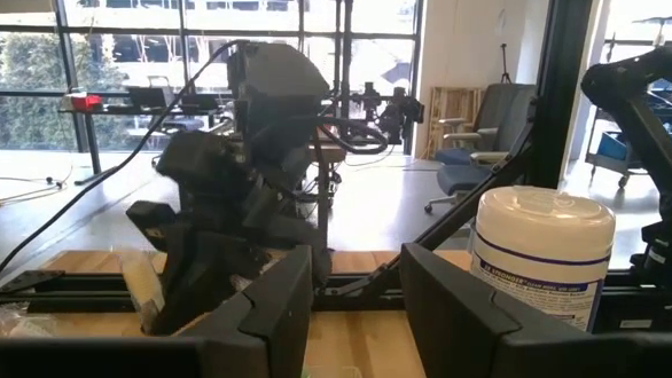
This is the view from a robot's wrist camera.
**For the spot at (585, 363) and the spot at (158, 214), which is farther from the camera?**
The spot at (158, 214).

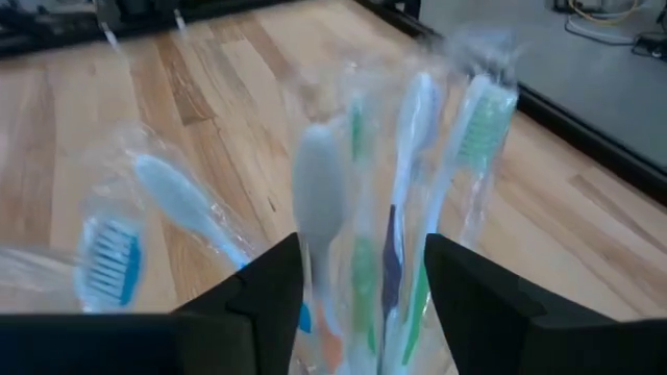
**For the spot at (573, 55) and the spot at (179, 82), which is farther from the camera?**
The spot at (573, 55).

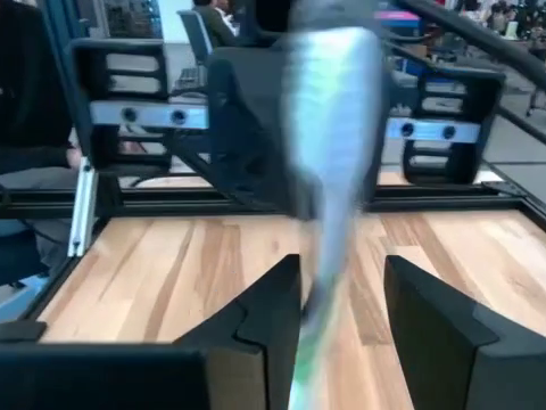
**For the spot at (527, 296) and the spot at (261, 85), which is farther from the camera?**
The spot at (527, 296).

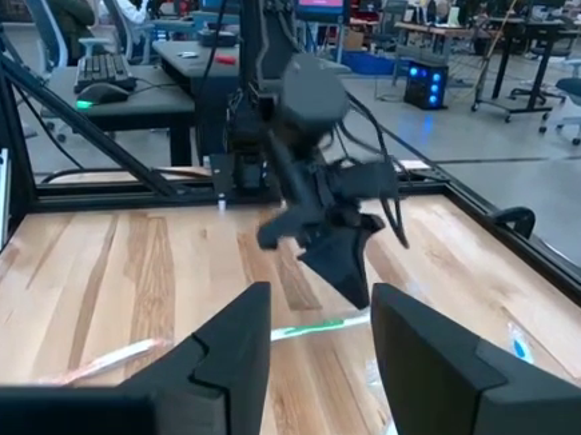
**For the spot at (174, 134) and the spot at (24, 348), which is farther from the camera?**
The spot at (174, 134).

